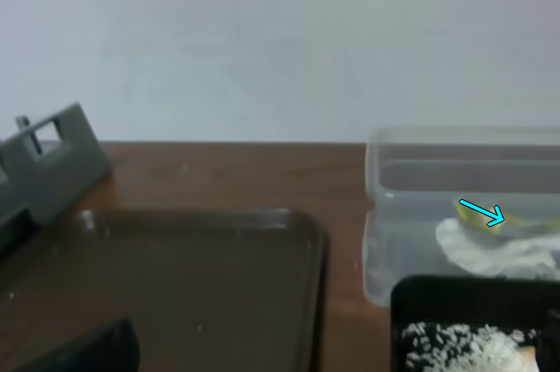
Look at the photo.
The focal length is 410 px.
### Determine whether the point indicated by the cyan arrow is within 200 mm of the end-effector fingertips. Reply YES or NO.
NO.

